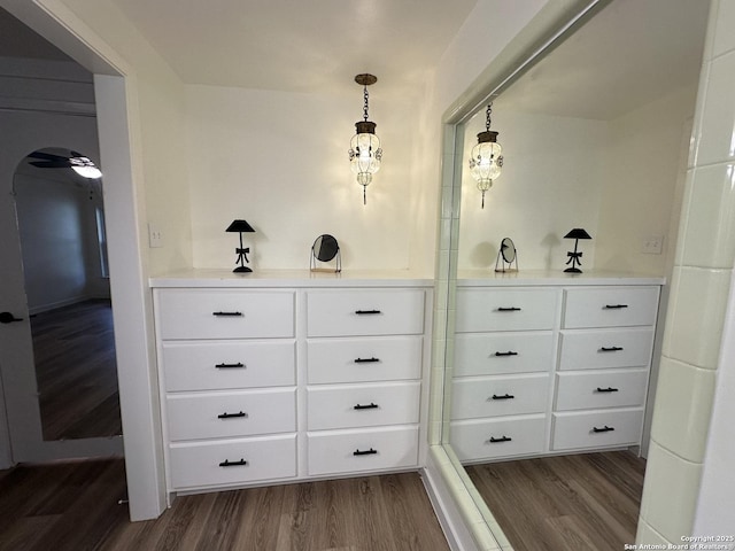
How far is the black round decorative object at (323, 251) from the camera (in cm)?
214.1
